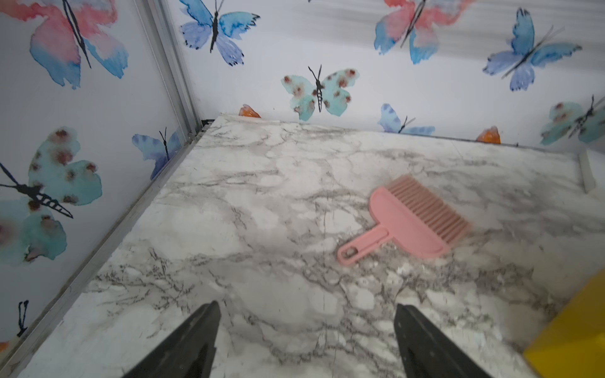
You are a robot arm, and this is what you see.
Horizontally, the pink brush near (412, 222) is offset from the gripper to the right.
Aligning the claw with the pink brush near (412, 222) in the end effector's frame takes 5.7 inches to the right and 2.9 inches down.
